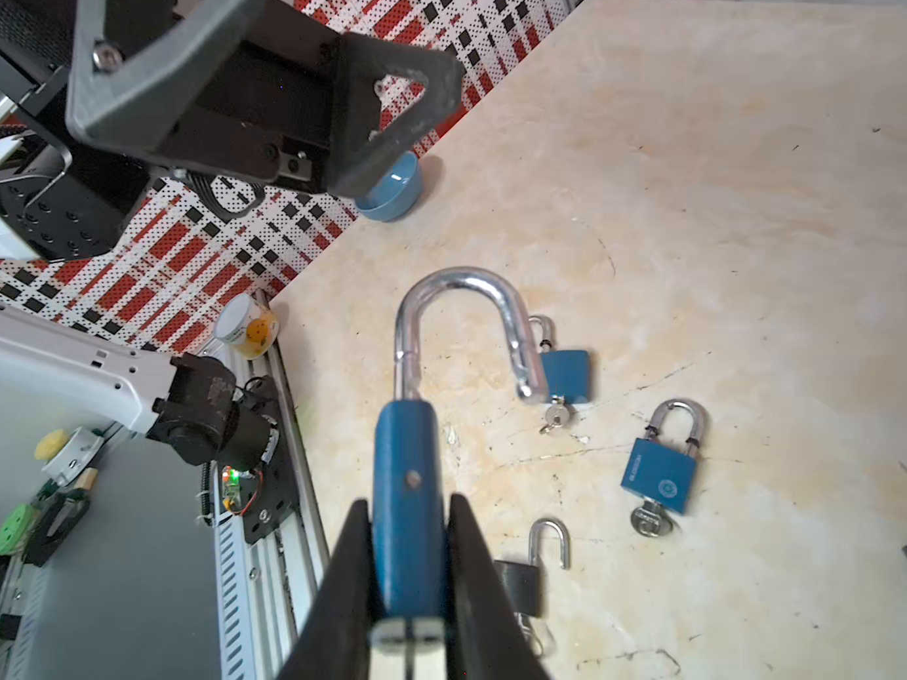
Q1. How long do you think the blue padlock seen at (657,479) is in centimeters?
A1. 9.3 cm

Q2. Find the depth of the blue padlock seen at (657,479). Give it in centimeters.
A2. 29.1 cm

